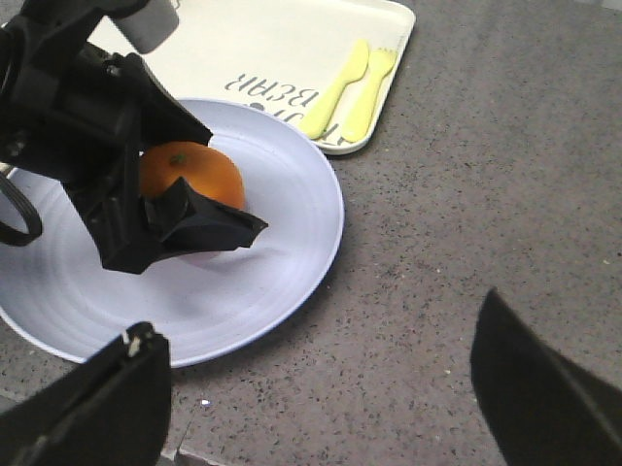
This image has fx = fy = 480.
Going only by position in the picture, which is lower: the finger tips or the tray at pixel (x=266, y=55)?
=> the finger tips
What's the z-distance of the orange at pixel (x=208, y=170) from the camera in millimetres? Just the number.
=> 291
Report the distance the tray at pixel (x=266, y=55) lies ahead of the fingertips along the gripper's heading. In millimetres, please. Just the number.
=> 409
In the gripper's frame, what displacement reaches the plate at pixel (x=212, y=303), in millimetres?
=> left: 64, down: 82, forward: 165
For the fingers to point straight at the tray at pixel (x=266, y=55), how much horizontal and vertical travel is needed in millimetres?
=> left: 47, up: 58
